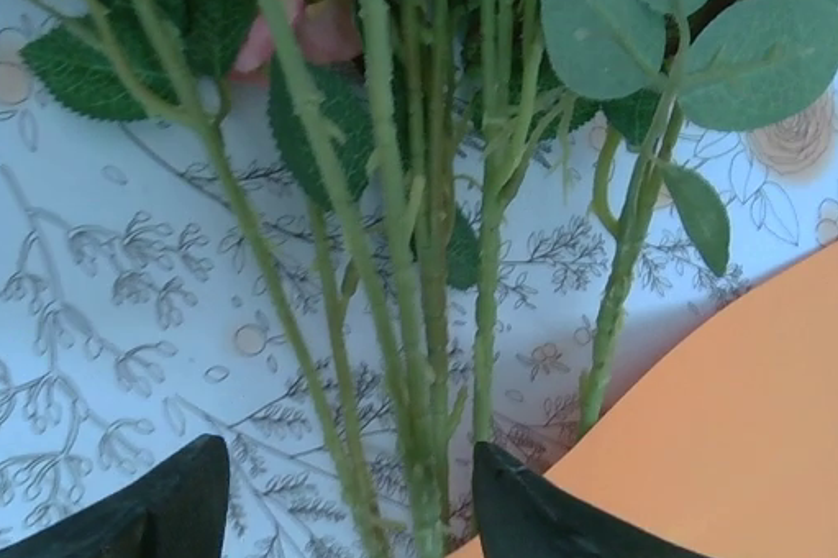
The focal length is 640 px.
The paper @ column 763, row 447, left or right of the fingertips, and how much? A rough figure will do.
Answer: Right: 15 cm
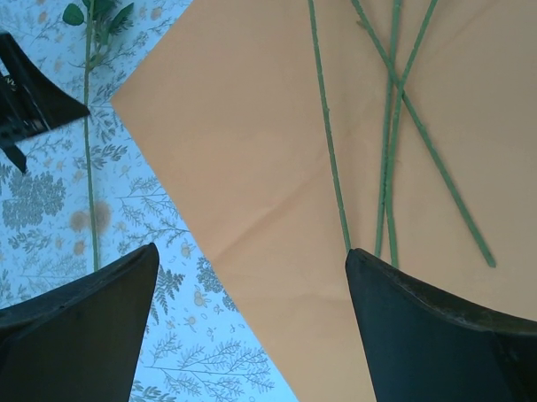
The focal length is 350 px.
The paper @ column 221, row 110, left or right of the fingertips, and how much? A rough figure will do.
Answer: Left: 4 cm
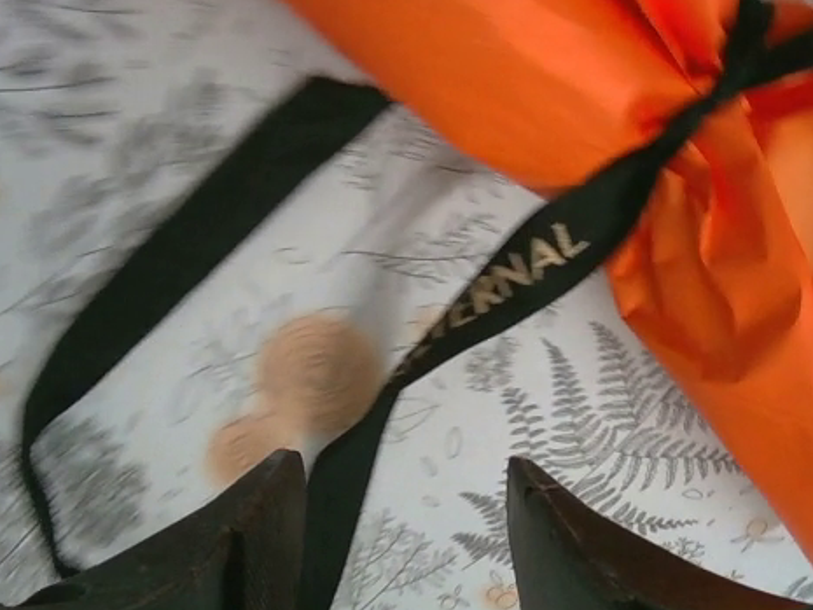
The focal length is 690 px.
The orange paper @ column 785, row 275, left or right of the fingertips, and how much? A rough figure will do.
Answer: Right: 10 cm
